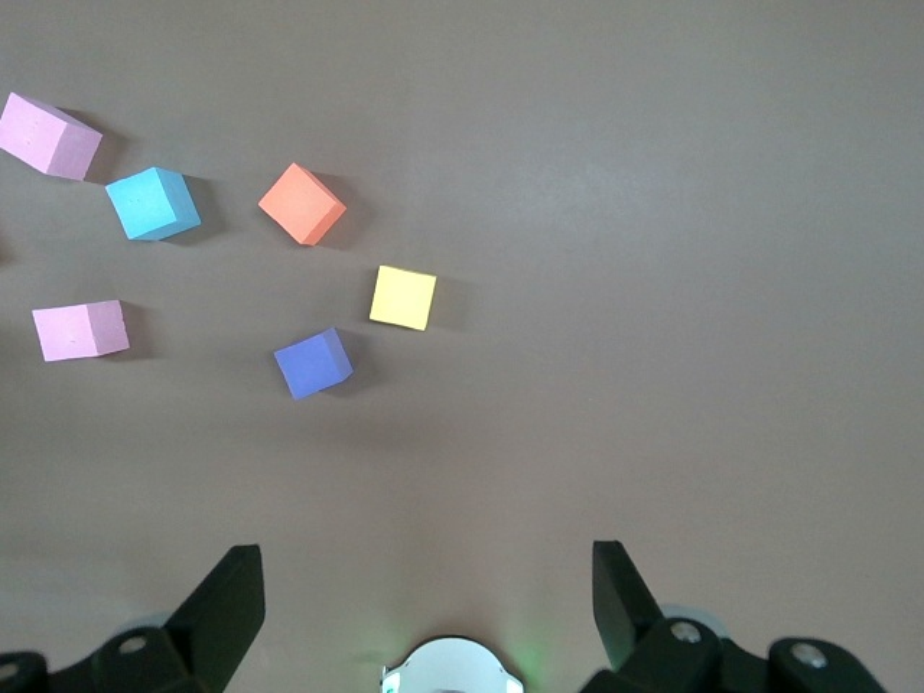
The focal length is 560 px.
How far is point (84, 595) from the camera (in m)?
0.743
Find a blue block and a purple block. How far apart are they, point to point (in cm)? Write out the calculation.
Blue block: at (152, 201), depth ≈ 59.7 cm
Purple block: at (39, 133), depth ≈ 58.7 cm
Gap across the image ≈ 13.3 cm
Depth gap = 59.7 - 58.7 = 1.0 cm
Straight-line distance = √(gap across the image² + depth gap²) = √(13.3² + 1.0²) = 13.3 cm
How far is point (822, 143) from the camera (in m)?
0.634
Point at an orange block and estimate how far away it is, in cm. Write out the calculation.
Pixel: (299, 202)
Edges: (283, 226), (322, 183)
Size in pixels = √((322 - 283)² + (226 - 183)²) = 58 px
Physical size ≈ 6.2 cm
Depth = focal length × physical size / size in pixels = 560 × 6.2 / 58 = 59.9 cm
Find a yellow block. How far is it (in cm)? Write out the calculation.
Pixel: (402, 299)
Edges: (374, 292), (431, 303)
Size in pixels = √((431 - 374)² + (303 - 292)²) = 58 px
Physical size ≈ 6.3 cm
Depth = focal length × physical size / size in pixels = 560 × 6.3 / 58 = 60.8 cm
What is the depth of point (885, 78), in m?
0.621
